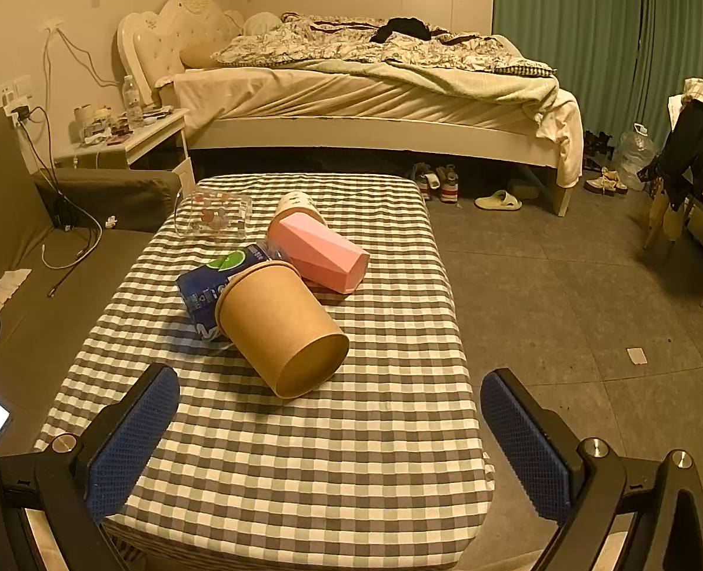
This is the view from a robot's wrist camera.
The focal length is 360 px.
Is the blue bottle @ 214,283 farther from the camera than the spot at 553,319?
No.
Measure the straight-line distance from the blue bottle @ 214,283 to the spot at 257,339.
~79 mm.
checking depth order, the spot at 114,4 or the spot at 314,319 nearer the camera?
The spot at 314,319.
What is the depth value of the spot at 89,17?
~891 mm.
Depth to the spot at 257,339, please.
~269 mm.
